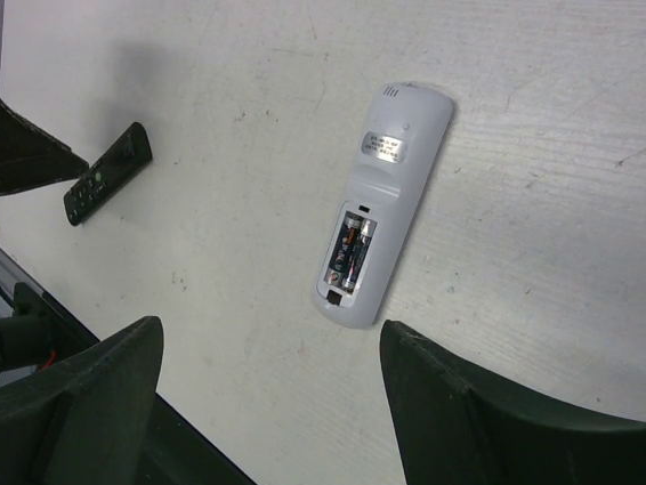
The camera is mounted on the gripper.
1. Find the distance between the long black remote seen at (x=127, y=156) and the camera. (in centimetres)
40.8
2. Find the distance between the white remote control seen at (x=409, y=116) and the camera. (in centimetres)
23.3
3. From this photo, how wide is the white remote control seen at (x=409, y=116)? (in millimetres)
40
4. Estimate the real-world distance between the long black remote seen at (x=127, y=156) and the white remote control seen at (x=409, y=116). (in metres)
0.271
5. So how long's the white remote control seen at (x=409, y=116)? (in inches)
5.4
